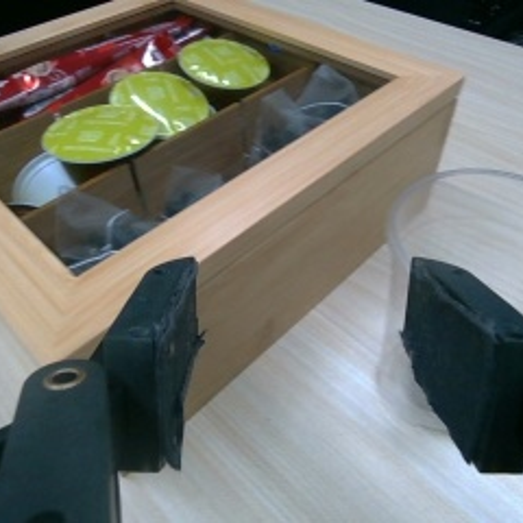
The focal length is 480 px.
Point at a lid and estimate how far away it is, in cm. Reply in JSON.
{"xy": [99, 134], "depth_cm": 21.7}
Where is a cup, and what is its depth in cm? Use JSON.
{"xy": [484, 221], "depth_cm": 17.9}
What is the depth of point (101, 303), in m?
0.14
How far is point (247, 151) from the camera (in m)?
0.27
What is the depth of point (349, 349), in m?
0.23
